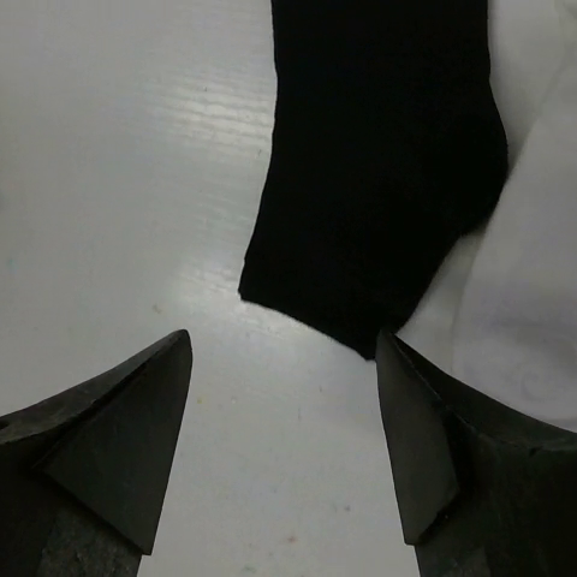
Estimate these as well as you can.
- how much further forward from fingertips to the black sock
a: 4.6 cm b: 7.9 cm
- b: 7.9 cm
- Please estimate how far the fabric @ x=565, y=325 lies ahead of the gripper tips along its pointing axis.
a: 2.5 cm b: 5.1 cm c: 3.6 cm
- a: 2.5 cm
- how far left-right is the fabric @ x=565, y=325 relative to the hand
a: 11.0 cm right b: 11.0 cm left
- a: 11.0 cm right
